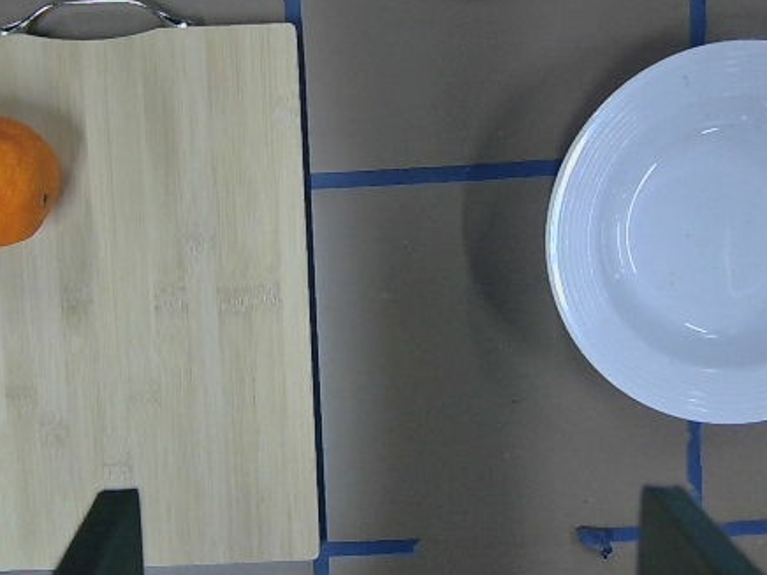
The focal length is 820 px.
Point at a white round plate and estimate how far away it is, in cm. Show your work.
Location: (711, 243)
Endpoints: (712, 44), (712, 421)
Size in the image = 421 - 44 = 377 px
Physical size: about 22.3 cm
Depth = focal length * physical size / size in the image = 820 * 22.3 / 377 = 48.5 cm
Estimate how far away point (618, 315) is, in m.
0.492
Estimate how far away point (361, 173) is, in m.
0.496
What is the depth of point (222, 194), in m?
0.487
